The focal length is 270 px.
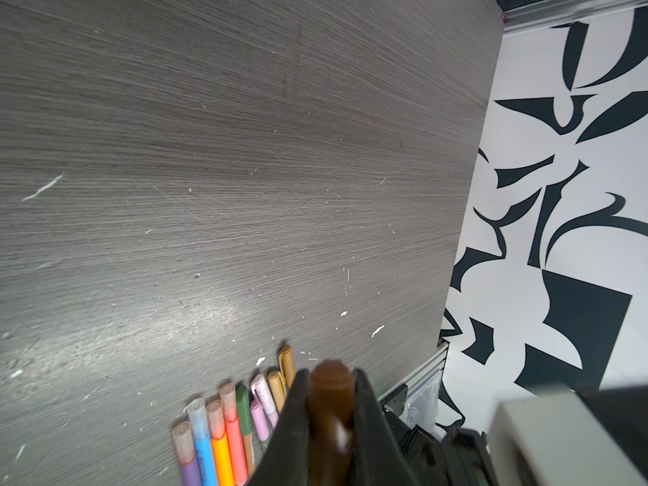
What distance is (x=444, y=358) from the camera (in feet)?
2.49

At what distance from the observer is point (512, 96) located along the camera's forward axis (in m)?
0.59

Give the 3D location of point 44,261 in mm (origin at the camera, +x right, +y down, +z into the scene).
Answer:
(-180, 11, 176)

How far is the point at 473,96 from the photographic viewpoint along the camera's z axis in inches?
20.53

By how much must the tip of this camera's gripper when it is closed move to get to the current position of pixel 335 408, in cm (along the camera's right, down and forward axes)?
(0.2, -0.7, -2.5)

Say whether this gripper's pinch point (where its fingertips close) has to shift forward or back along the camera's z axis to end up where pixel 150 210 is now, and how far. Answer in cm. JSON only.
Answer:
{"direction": "forward", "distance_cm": 11.2}

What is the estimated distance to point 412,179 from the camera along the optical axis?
0.45 metres

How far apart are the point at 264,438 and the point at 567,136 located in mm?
727

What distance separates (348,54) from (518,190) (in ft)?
1.70

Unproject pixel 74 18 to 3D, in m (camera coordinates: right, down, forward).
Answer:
(-0.149, -0.125, 0.158)

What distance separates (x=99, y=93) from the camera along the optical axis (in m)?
0.17

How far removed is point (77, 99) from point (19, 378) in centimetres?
17.5

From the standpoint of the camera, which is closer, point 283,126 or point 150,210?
point 150,210

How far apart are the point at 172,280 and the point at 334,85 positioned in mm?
246

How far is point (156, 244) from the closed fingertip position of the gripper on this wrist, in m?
0.19

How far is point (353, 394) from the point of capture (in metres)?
0.08

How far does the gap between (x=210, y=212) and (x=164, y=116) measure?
0.253 ft

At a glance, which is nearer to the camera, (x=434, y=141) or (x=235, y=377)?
(x=235, y=377)

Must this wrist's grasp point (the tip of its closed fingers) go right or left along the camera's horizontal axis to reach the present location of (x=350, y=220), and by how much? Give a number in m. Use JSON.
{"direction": "right", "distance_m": 0.036}

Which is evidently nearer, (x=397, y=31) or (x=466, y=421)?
(x=397, y=31)

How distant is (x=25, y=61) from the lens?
0.15 metres

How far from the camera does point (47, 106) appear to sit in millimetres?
159

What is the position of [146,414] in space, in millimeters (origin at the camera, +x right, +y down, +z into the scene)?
(-158, 142, 246)

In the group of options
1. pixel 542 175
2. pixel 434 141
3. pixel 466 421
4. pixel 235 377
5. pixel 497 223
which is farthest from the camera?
pixel 466 421

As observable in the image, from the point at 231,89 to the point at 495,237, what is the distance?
0.65 metres

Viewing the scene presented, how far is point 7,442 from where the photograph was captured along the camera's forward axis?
0.616ft

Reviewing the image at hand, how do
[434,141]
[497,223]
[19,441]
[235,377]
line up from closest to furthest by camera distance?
[19,441] < [235,377] < [434,141] < [497,223]
